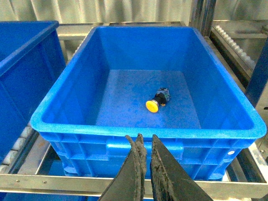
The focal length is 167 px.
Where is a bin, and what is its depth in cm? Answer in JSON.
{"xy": [75, 131], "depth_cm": 22.1}
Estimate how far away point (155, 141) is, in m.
0.091
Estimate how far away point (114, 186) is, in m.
0.062
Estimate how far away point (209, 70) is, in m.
0.398
